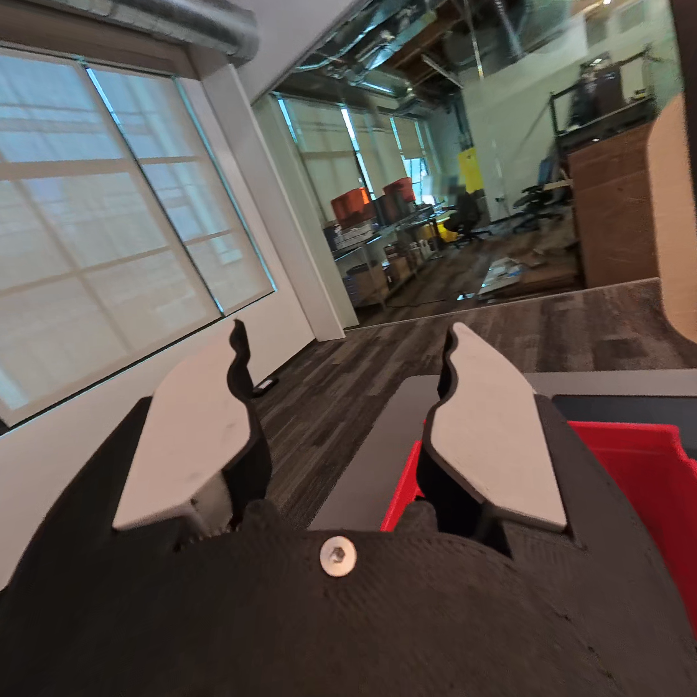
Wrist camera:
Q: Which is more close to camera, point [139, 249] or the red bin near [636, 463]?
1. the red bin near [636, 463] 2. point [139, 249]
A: 1
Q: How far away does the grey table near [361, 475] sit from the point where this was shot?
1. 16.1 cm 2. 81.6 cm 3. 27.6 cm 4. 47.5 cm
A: 4
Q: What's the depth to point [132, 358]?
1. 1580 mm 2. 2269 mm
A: 2
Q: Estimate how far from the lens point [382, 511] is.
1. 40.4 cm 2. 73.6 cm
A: 1
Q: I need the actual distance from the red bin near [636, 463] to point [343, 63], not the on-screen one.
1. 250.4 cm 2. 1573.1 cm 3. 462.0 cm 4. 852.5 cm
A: 3
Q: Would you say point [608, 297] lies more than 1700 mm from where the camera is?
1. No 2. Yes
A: 2
